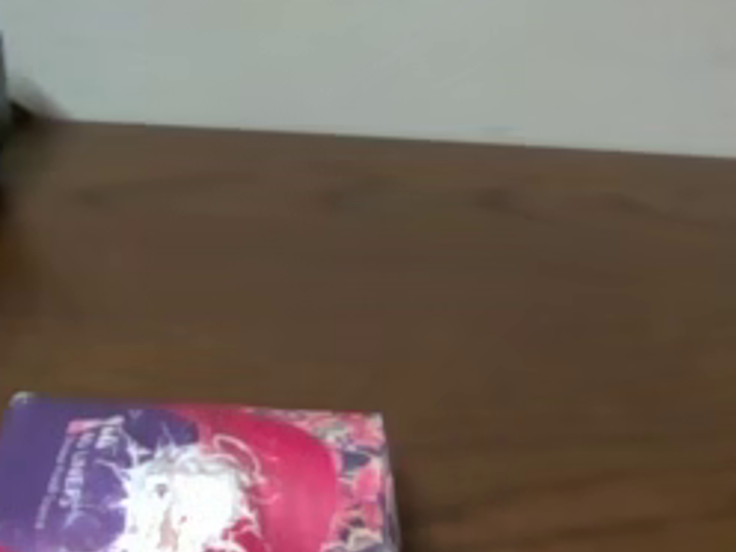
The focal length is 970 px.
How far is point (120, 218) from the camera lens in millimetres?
497

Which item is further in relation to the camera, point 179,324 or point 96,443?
point 179,324

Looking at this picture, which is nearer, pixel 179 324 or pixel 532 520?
pixel 532 520

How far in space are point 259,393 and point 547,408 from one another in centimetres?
11.6

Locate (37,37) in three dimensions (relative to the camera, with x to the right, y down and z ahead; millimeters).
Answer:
(-196, -141, 559)

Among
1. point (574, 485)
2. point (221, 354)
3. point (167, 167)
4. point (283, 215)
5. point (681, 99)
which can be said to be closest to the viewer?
point (574, 485)

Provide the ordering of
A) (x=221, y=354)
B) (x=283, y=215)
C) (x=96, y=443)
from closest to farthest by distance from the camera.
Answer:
(x=96, y=443), (x=221, y=354), (x=283, y=215)

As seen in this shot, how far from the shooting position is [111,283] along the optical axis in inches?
17.49

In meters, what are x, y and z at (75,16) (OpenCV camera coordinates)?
(-0.171, -0.151, 0.553)

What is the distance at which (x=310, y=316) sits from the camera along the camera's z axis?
436 millimetres

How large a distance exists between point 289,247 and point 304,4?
0.159 meters

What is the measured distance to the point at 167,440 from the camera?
10.67 inches

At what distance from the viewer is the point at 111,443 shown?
0.269 meters

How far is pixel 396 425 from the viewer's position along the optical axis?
376 millimetres

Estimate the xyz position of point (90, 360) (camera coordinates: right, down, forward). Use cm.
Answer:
(-11.5, 3.5, 39.5)

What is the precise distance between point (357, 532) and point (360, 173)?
0.333 meters

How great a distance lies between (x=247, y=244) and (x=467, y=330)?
4.83 inches

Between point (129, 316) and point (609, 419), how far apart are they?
209 millimetres

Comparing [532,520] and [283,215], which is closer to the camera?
[532,520]

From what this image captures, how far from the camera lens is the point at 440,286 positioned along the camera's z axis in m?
0.464

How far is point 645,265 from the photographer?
0.495 m

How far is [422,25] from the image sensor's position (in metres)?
0.561

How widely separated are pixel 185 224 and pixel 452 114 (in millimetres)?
189
